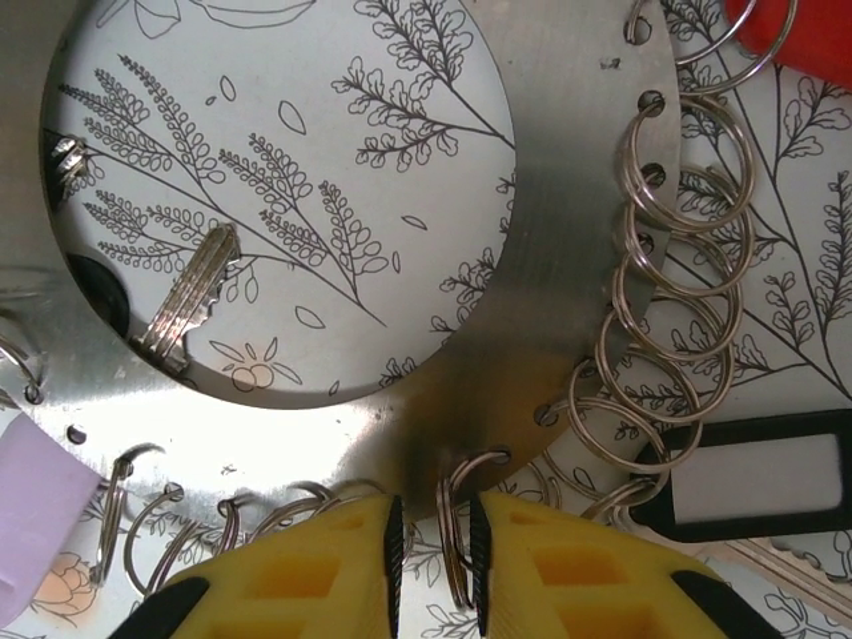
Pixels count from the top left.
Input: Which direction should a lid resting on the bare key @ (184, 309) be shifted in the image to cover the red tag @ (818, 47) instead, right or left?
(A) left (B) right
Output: (B)
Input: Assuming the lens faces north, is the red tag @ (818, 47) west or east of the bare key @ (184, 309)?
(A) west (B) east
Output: (B)
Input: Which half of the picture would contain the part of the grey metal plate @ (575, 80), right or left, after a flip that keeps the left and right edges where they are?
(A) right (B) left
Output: (A)
